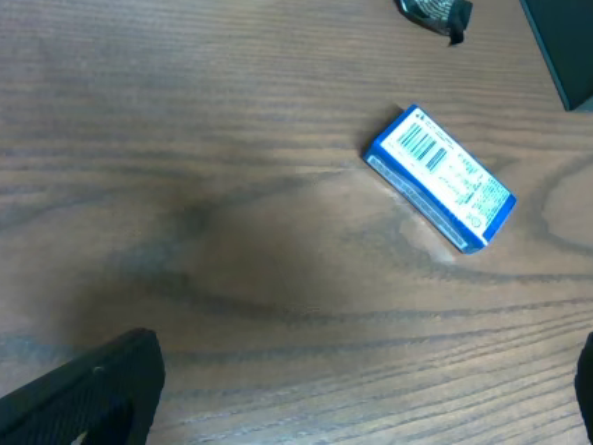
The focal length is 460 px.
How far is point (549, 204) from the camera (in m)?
0.278
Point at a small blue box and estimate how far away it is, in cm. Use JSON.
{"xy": [420, 159], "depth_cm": 22.8}
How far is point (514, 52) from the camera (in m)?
0.320
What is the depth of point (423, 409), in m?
0.204
